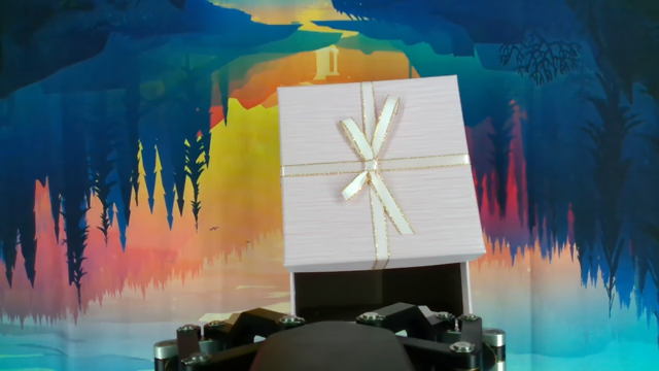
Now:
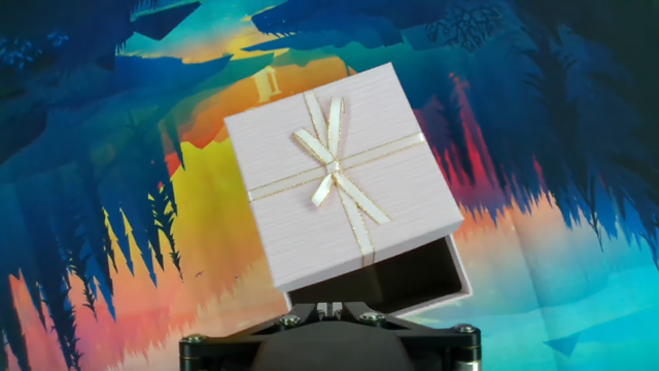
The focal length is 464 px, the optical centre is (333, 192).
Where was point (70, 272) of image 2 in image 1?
[93, 193]
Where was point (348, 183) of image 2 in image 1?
[381, 186]
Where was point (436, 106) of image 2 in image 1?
[488, 129]
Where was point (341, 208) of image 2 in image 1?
[368, 208]
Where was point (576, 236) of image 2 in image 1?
[587, 295]
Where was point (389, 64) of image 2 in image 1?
[455, 76]
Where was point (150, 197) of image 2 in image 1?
[187, 142]
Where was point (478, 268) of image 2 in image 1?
[482, 299]
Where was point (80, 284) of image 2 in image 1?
[100, 207]
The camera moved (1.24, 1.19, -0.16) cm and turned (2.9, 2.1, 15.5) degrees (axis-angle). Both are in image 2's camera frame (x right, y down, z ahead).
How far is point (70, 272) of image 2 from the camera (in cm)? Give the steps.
Match in image 1: (93, 193)
Lens distortion: small
With the camera's turn undone = (93, 193) rotated by (-2.9, -2.1, -15.5) degrees = (82, 285)
Parallax in y = 285 - 272 = 13 px
Pixels from centre = 285 - 192 = 93 px
Depth = (focal length * move down - pixels from centre * move ahead) / parallax = (464 * 1.19 - 93 * (-0.16)) / 13 = (552.16 - (-14.88)) / 13 = 567.04 / 13 = 43.6 cm
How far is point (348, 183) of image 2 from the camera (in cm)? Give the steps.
Match in image 1: (381, 186)
Lens distortion: small
With the camera's turn undone = (381, 186) rotated by (-2.9, -2.1, -15.5) degrees = (364, 199)
Parallax in x = 364 - 348 = 16 px
Pixels from centre = 364 - 333 = 31 px
Depth = (focal length * move right - pixels from centre * move ahead) / parallax = (464 * 1.24 - 31 * (-0.16)) / 16 = (575.36 - (-4.96)) / 16 = 580.32 / 16 = 36.3 cm
